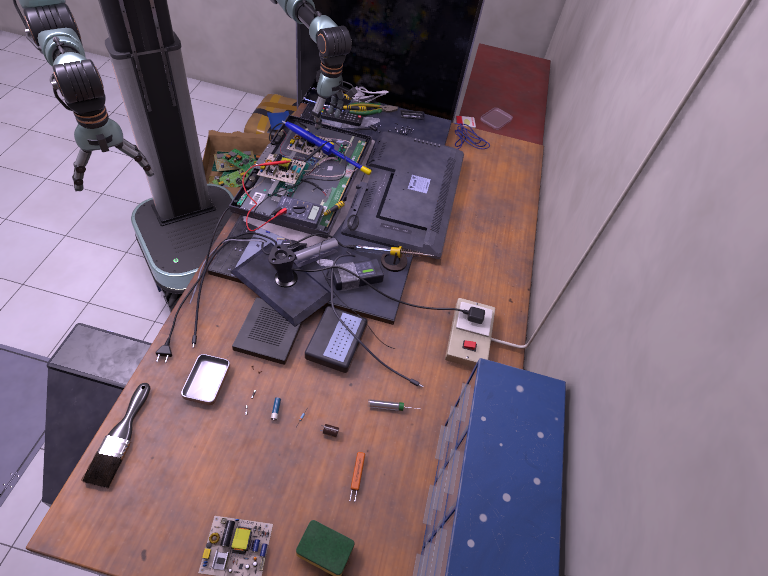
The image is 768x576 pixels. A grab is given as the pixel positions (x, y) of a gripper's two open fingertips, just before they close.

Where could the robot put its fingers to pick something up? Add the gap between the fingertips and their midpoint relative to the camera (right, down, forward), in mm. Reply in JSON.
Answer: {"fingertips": [[107, 429], [138, 436]], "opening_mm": 66, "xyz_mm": [-538, 300, 1096]}

